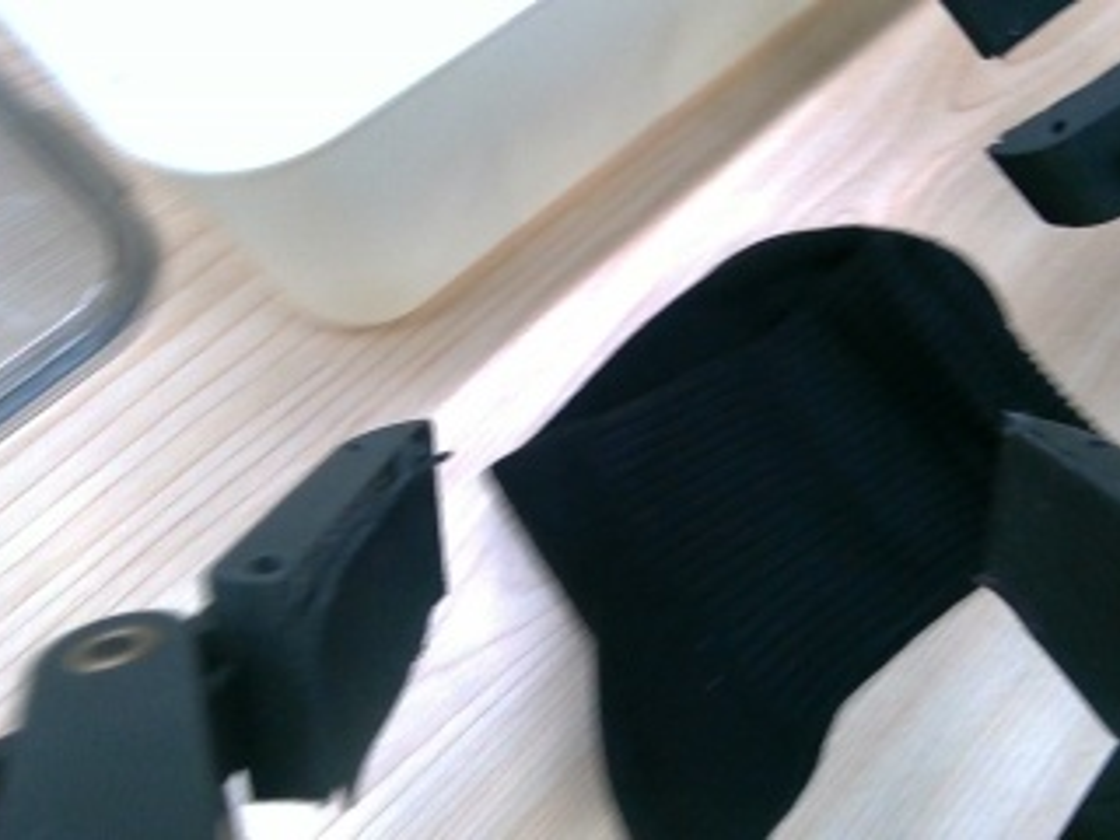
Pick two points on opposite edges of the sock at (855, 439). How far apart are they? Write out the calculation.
Real span ≈ 12.6 cm
Endpoints: (599, 678), (996, 309)
Span in pixels = √((996 − 599)² + (678 − 309)²) = 542 px
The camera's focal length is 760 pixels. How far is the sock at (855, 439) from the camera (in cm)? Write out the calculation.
Depth = focal length × real span / span in pixels = 760 × 12.6 / 542 = 17.7 cm
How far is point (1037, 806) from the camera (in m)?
0.170
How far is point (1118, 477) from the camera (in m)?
0.079
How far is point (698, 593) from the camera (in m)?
0.168
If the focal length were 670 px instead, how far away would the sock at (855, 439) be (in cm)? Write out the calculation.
Depth = focal length × real span / span in pixels = 670 × 12.6 / 542 = 15.6 cm
